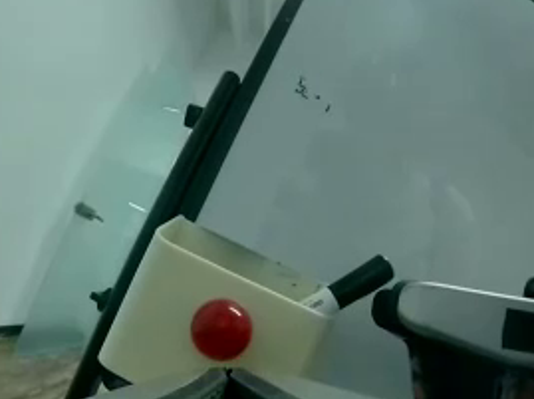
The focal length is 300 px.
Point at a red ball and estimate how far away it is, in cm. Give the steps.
Location: (221, 330)
Edge pixels: (191, 330), (253, 330)
Size in the image = 253 - 191 = 62 px
Real size ≈ 3.0 cm
Distance from the camera = focal length * real size / size in the image = 300 * 3.0 / 62 = 14.5 cm
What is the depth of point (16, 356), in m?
1.653
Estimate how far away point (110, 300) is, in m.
0.244
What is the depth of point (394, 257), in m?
0.272
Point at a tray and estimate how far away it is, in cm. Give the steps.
Location: (185, 296)
Edge pixels: (130, 287), (304, 369)
Size in the image = sqrt((304 - 130)^2 + (369 - 287)^2) = 192 px
Real size ≈ 10.7 cm
Distance from the camera = focal length * real size / size in the image = 300 * 10.7 / 192 = 16.7 cm
